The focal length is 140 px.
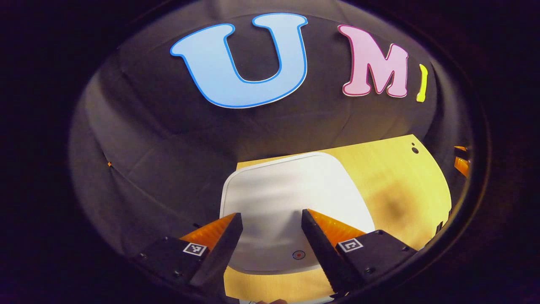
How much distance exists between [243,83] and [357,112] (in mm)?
406

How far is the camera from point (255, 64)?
255mm

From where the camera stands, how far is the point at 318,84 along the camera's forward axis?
1.023 feet

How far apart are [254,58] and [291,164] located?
0.947 feet

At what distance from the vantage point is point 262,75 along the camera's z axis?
28.3 centimetres

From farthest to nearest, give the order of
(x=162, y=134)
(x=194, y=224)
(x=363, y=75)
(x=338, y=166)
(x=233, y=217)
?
(x=194, y=224), (x=162, y=134), (x=363, y=75), (x=338, y=166), (x=233, y=217)

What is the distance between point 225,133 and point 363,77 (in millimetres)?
500

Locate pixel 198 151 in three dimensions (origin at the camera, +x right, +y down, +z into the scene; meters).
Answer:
(-0.288, -0.015, 0.495)

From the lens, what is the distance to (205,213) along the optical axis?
0.700 metres

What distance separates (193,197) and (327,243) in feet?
2.349

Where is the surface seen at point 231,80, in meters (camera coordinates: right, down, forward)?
(-0.095, -0.210, 0.278)

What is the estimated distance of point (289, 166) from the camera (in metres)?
0.240

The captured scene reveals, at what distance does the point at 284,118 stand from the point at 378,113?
399mm

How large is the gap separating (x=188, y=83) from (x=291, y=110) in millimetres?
312

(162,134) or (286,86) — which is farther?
(162,134)

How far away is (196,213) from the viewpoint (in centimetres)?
64.0

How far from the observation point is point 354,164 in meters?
0.519

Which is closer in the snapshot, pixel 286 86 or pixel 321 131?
pixel 286 86

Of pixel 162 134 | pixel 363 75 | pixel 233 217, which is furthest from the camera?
pixel 162 134

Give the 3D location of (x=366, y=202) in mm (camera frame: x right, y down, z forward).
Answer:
(363, 203, 380)

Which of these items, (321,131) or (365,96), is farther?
(321,131)

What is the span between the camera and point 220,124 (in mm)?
402

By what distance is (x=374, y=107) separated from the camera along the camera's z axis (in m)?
0.370
